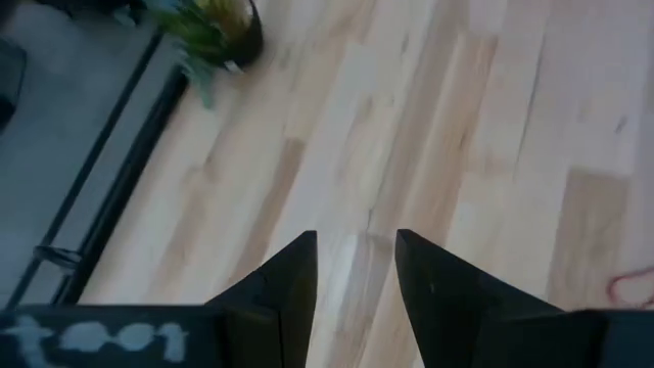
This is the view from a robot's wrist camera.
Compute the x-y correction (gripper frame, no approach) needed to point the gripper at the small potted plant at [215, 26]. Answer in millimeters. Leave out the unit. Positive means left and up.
(144, 101)
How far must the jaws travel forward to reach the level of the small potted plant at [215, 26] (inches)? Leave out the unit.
12.8
